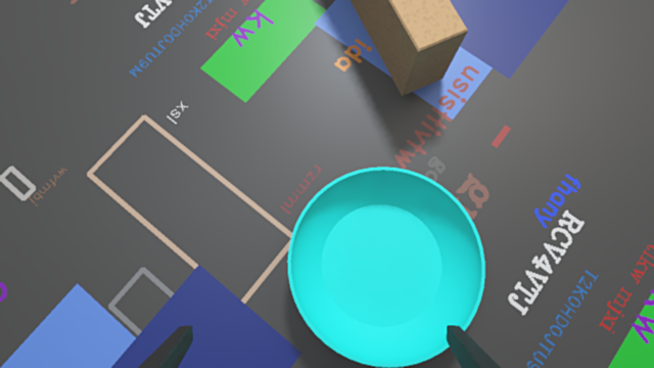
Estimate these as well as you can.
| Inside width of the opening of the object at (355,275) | 0.087 m |
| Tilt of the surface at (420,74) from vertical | 0° |
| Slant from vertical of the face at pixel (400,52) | 0° |
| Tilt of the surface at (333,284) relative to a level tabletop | 0° |
